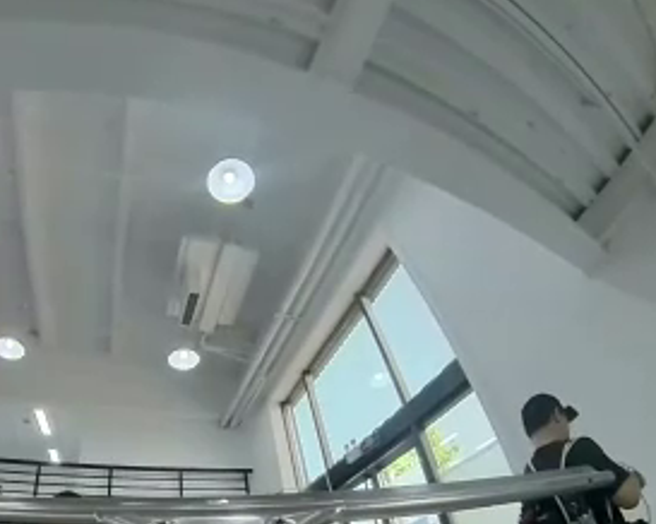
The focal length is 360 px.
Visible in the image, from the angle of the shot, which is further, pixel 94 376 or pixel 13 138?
pixel 94 376

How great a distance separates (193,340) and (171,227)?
6.628ft

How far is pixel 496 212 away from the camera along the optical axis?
1845 millimetres

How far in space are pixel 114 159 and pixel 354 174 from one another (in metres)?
2.83

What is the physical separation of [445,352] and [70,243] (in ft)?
16.00

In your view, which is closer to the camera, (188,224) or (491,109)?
(491,109)

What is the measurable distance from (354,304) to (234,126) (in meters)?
2.62

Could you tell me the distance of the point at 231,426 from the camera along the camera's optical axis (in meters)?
5.91

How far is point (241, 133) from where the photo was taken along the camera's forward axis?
14.069 ft

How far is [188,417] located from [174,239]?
314.4 cm

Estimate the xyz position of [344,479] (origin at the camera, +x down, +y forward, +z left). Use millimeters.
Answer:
(2676, 4109, -350)

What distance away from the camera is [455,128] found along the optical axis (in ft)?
5.93

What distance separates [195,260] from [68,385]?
3.21 meters

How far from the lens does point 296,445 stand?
17.015 ft

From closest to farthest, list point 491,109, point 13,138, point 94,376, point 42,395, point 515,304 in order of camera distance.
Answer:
point 491,109
point 515,304
point 13,138
point 42,395
point 94,376

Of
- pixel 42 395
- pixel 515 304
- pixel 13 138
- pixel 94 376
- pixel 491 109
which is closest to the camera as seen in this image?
pixel 491 109

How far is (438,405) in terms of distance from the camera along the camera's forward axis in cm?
342.7

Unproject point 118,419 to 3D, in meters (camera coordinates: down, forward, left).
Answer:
(2.498, 4.980, 3.474)

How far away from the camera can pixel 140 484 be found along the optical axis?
4.36 meters

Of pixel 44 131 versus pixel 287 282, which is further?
pixel 287 282

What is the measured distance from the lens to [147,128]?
3.94 meters

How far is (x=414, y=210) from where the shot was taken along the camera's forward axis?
13.215 feet

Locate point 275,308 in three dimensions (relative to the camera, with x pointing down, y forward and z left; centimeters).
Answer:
(68.0, 548.0, 77.4)
